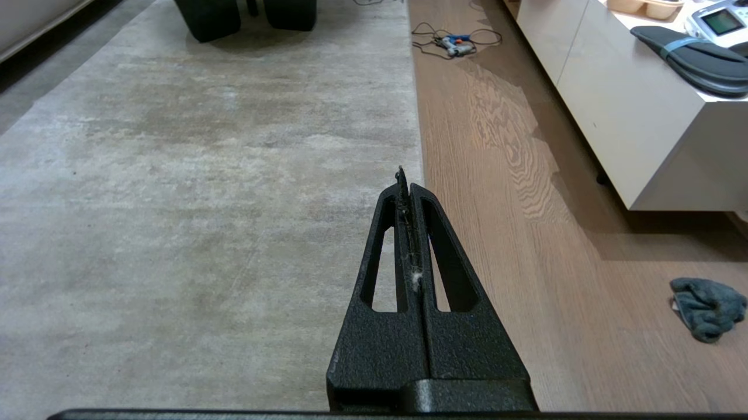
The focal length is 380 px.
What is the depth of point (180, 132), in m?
1.274
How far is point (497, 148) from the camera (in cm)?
121.9
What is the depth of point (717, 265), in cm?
90.4
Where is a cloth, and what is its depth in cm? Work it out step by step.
Location: (706, 306)
Opposite edges: (682, 320), (726, 285)
Size in the image = √((726 − 682)² + (320 − 285)²) = 56 px
True size ≈ 11.4 cm
Depth = focal length × true size / size in the image = 380 × 11.4 / 56 = 77.4 cm
